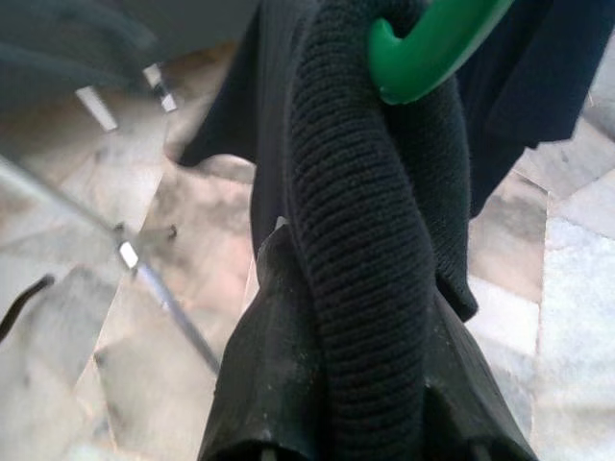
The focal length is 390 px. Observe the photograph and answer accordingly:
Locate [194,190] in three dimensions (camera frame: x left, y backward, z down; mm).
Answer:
(289, -1002, -111)

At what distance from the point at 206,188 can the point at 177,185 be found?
83 mm

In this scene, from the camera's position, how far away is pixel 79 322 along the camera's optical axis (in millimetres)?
846

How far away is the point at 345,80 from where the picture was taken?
6.1cm

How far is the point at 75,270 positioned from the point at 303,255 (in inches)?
40.00

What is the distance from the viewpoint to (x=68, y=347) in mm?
820

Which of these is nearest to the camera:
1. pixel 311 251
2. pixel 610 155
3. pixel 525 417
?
pixel 311 251

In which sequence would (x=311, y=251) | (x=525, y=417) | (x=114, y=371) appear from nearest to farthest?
(x=311, y=251) → (x=525, y=417) → (x=114, y=371)

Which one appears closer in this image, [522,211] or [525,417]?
[525,417]

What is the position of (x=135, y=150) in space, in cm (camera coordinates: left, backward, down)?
(49.0, -110.2, -23.9)

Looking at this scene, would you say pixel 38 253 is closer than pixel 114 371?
No

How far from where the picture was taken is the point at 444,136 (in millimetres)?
81

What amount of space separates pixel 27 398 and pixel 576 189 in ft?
4.195

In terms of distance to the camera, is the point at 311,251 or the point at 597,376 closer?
the point at 311,251

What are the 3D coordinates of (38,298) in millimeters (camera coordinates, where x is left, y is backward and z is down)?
(619, -888, 151)

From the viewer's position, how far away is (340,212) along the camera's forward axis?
57mm

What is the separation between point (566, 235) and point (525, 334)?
25.7cm

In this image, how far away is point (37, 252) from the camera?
0.951m

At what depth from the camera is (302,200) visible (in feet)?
0.202

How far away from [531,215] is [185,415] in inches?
33.28

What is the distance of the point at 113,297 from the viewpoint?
2.845ft

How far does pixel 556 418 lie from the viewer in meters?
0.665

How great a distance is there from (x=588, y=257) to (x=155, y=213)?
998mm
